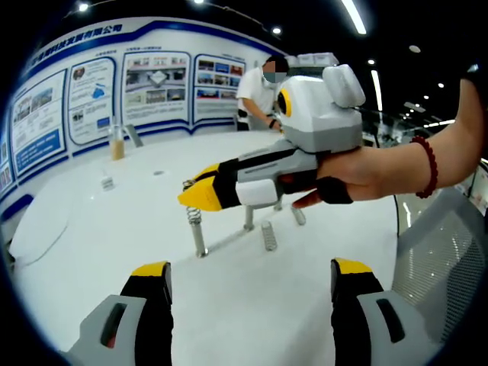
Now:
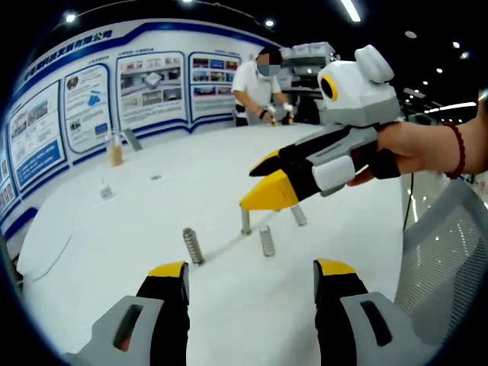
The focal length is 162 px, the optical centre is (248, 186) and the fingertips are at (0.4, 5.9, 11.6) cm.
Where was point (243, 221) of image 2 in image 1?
[246, 217]
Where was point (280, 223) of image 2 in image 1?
[281, 221]
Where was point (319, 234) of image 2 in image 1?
[318, 233]
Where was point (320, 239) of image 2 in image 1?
[319, 238]
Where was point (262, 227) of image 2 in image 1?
[264, 224]
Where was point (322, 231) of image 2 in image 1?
[321, 231]
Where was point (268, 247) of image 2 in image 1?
[270, 242]
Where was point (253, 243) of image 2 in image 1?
[255, 238]
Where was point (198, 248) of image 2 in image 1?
[202, 239]
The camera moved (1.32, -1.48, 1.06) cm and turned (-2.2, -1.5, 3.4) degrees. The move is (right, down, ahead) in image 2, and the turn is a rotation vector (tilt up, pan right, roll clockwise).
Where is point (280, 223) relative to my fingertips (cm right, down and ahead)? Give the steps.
Match in image 1: (281, 221)
Lens distortion: small
Without the rotation = (281, 221) rotated by (2.2, 1.5, -3.4) degrees = (287, 213)
Disparity in y = 213 - 223 = -10 px
Pixels from centre = 213 - 186 = 27 px
Depth = (focal length * move down - pixels from centre * move ahead) / disparity = (162 * (-1.48) - 27 * 1.06) / (-10) = (-239.76 - 28.62) / (-10) = -268.38 / (-10) = 26.8 cm
Right of the camera: about 5.5 cm
Down from the camera: about 6.3 cm
From the fingertips = (right, down, depth) - fingertips = (5.5, 6.3, 26.8) - (0.4, 5.9, 11.6) = (5.1, 0.4, 15.2) cm
Between the fingers? no
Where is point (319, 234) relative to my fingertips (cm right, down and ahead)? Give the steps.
Match in image 1: (318, 233)
Lens distortion: small
Without the rotation = (318, 233) rotated by (2.2, 1.5, -3.4) degrees = (325, 222)
Disparity in y = 222 - 234 = -12 px
Pixels from centre = 222 - 186 = 36 px
Depth = (focal length * move down - pixels from centre * move ahead) / disparity = (162 * (-1.48) - 36 * 1.06) / (-12) = (-239.76 - 38.16) / (-12) = -277.92 / (-12) = 23.2 cm
Right of the camera: about 11.4 cm
Down from the camera: about 7.6 cm
From the fingertips = (right, down, depth) - fingertips = (11.4, 7.6, 23.2) - (0.4, 5.9, 11.6) = (11.0, 1.7, 11.6) cm
Between the fingers? no
